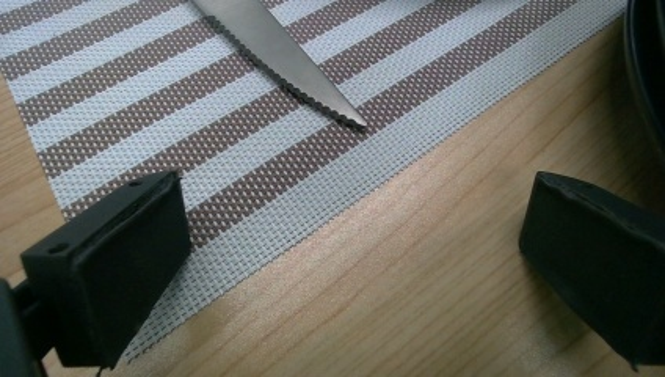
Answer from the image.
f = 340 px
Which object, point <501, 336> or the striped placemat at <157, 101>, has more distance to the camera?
striped placemat at <157, 101>
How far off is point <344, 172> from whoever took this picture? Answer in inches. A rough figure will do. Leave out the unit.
4
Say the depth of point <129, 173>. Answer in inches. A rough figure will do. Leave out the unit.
4
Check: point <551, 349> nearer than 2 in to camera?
no
